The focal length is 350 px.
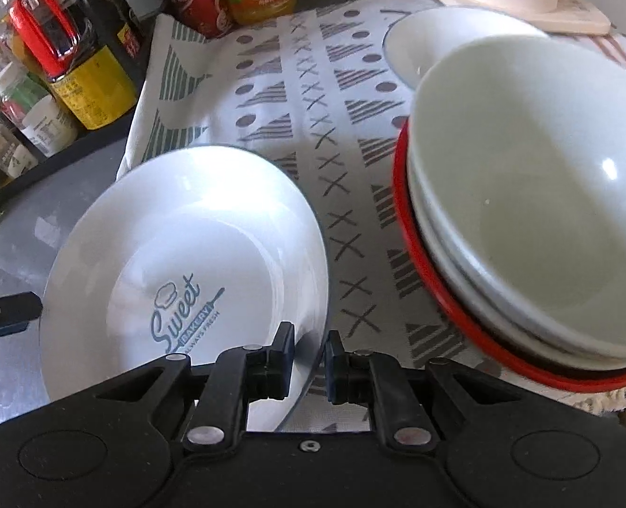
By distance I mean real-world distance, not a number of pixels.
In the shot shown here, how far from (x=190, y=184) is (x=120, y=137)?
195 millimetres

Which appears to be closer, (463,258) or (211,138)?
(463,258)

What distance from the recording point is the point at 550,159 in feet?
0.532

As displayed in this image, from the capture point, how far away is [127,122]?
304mm

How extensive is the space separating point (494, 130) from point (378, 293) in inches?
4.37

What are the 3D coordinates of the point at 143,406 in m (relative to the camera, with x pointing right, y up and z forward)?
(-0.035, -0.031, 0.061)

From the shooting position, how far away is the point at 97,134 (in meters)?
0.307

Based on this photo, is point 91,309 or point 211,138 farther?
point 211,138

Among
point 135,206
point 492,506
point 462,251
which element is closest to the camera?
point 492,506

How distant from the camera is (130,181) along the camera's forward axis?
0.203m

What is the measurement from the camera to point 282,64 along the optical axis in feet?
1.010

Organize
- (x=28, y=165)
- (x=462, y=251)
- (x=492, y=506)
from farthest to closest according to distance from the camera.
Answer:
1. (x=28, y=165)
2. (x=462, y=251)
3. (x=492, y=506)

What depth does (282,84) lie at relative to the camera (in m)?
0.293

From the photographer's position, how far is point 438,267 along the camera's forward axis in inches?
4.61

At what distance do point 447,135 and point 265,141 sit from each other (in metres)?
0.164

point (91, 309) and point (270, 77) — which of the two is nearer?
point (91, 309)

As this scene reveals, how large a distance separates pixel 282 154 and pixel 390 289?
0.130m

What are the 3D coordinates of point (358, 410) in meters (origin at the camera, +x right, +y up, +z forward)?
(0.024, -0.084, 0.174)

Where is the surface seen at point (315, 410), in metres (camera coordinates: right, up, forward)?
(0.002, -0.085, 0.178)

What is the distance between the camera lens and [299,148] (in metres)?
0.255

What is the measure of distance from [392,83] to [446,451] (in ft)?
0.937

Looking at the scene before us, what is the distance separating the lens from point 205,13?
1.106 ft

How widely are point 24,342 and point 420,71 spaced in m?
0.438
